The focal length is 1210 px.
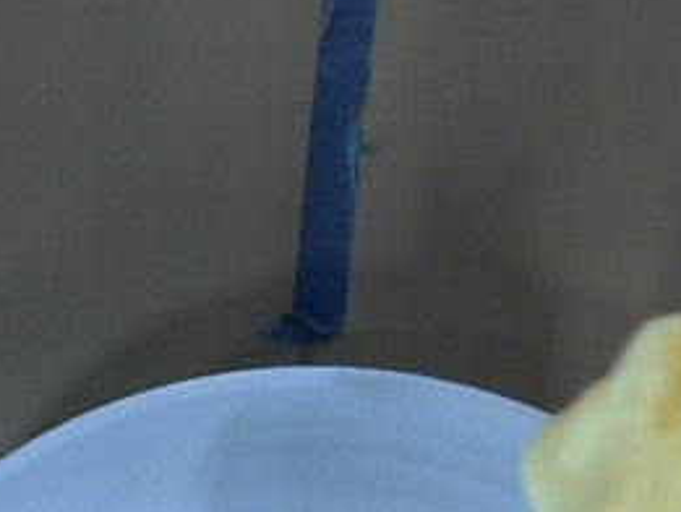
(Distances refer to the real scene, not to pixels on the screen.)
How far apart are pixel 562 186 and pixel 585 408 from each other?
57 millimetres

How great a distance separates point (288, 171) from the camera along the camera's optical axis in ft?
0.753

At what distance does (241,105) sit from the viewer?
0.753ft

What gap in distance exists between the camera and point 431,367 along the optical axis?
22.9 cm

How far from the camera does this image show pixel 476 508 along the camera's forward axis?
0.228m

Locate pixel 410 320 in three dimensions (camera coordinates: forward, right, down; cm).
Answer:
(22.9, 1.3, 1.2)

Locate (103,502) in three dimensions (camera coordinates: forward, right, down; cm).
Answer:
(22.4, -4.4, 4.6)

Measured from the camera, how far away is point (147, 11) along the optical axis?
0.230 m

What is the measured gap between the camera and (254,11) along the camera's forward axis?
9.00 inches

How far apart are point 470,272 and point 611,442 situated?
60 millimetres

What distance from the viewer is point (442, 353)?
0.229 m

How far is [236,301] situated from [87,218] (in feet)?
0.108

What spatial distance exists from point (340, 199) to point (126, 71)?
0.155ft

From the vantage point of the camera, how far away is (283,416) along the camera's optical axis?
0.220m

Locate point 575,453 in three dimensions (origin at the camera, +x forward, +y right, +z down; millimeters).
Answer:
(177, 34, 29)

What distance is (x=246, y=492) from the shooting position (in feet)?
0.758

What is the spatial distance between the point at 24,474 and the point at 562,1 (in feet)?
0.423

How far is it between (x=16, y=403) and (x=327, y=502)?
0.209 feet
